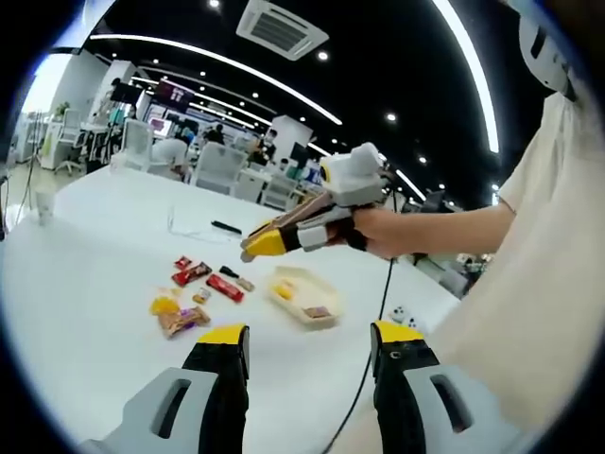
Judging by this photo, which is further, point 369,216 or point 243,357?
point 369,216

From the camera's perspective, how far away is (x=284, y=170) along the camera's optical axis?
3.920m

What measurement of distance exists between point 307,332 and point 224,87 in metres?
5.923

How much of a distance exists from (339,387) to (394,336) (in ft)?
0.917

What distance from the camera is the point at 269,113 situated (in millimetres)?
5166

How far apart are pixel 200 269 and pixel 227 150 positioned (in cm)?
174.9

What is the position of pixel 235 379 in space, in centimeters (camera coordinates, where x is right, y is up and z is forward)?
(-2.8, -5.8, 6.0)

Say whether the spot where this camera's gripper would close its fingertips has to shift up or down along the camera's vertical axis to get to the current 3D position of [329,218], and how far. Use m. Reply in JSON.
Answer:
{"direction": "up", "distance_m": 0.066}

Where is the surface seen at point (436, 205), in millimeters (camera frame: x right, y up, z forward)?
(1440, 290, 1879)

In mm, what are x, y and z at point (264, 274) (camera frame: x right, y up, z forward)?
(-114, -115, 523)

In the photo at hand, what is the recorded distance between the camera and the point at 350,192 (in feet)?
0.762

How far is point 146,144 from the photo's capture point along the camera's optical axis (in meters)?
1.151

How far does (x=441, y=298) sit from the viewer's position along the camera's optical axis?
1.076 m

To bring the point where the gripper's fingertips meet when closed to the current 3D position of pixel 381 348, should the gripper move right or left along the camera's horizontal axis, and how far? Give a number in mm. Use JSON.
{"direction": "right", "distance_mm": 38}

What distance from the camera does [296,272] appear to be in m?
0.563

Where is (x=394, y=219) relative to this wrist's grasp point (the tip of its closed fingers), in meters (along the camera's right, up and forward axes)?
(0.116, 0.066, 0.117)

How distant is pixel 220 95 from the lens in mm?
4528

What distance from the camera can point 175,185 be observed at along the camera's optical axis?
849mm

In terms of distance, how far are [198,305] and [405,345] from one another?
1.144ft

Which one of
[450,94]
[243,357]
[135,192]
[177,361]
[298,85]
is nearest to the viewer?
[243,357]

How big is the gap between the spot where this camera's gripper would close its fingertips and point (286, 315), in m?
0.312

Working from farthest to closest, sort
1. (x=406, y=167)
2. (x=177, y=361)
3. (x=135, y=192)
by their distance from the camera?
(x=406, y=167) → (x=135, y=192) → (x=177, y=361)

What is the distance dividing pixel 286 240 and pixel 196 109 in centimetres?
674.7

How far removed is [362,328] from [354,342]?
7.3 centimetres

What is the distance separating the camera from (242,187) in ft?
9.022

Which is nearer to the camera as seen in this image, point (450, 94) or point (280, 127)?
point (450, 94)

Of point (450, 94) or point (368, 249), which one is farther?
point (450, 94)
